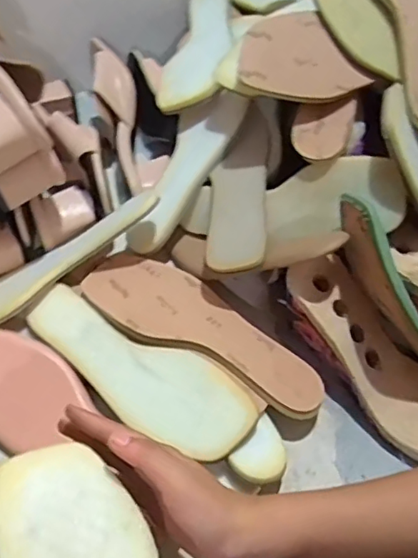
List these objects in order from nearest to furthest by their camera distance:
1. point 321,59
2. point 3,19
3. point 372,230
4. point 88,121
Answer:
point 372,230
point 321,59
point 3,19
point 88,121

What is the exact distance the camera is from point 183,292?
1.840 feet

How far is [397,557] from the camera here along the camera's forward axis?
1.185 feet

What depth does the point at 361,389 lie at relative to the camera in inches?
20.30

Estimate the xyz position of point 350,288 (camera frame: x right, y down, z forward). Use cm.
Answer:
(13.3, 0.9, 52.9)

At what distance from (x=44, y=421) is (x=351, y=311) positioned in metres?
0.290

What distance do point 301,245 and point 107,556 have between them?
289 mm

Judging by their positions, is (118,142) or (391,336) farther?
(118,142)

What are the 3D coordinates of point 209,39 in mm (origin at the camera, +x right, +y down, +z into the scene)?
(0, -285, 664)

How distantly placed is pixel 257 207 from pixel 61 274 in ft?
0.658

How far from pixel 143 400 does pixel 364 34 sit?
377mm

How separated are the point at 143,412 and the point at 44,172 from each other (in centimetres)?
23.3

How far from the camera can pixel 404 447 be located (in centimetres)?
51.0

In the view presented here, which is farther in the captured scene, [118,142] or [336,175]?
[118,142]

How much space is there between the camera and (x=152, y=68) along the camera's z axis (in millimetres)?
646

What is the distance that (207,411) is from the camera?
0.487 m

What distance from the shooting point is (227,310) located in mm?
553

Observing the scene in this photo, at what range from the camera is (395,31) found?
0.493 meters

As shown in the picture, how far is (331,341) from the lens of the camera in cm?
51.1

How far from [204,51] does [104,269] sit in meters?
0.296

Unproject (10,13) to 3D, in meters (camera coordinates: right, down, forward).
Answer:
(-0.222, -0.297, 0.631)

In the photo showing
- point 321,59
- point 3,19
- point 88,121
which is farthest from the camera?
point 88,121

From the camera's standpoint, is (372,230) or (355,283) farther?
(355,283)
